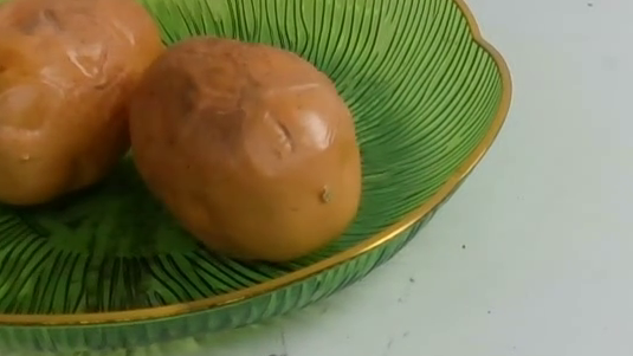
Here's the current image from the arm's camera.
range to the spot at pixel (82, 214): 0.384 m
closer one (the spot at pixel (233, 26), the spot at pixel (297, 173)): the spot at pixel (297, 173)
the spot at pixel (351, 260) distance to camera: 0.301 m
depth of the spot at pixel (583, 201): 0.375 m
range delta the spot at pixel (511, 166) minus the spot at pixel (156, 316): 0.113 m
